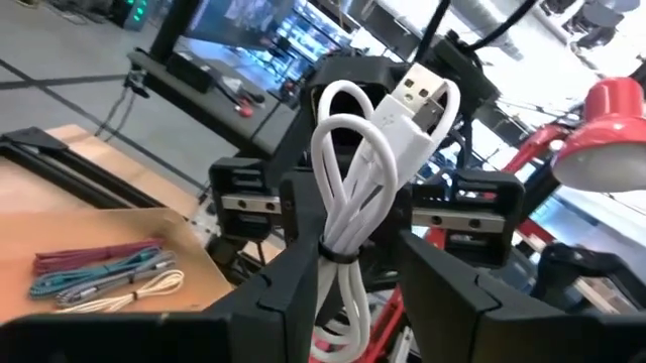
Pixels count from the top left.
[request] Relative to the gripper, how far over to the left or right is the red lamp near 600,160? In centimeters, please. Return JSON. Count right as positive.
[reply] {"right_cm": 30.4}
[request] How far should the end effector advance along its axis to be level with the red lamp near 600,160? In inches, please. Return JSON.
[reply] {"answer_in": 10.4}
